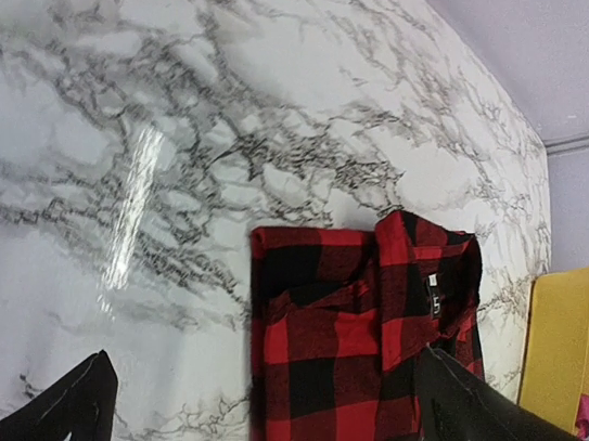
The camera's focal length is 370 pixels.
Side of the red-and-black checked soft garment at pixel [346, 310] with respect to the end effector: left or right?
Right.
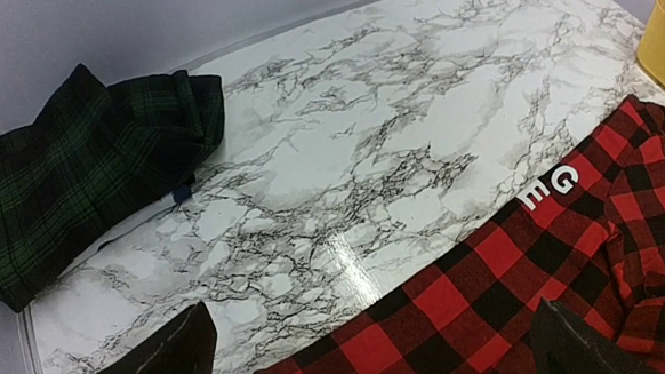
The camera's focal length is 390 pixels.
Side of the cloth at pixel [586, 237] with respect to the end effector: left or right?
Right.
